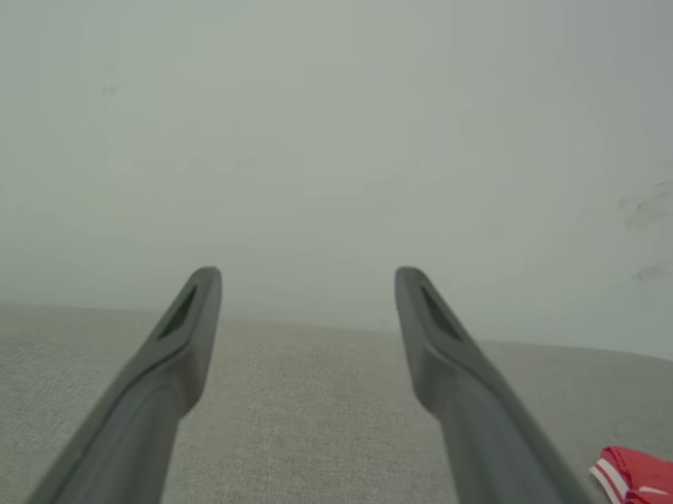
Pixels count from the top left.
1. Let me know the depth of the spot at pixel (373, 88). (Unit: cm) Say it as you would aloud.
Fifty-seven centimetres.
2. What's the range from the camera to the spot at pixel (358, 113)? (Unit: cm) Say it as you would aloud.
Fifty-eight centimetres.
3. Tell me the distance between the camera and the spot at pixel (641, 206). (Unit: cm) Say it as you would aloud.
Fifty-nine centimetres.
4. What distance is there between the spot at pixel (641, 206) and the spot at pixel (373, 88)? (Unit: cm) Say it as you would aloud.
Thirty-eight centimetres.
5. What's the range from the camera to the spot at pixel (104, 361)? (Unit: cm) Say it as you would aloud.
Thirty-nine centimetres.
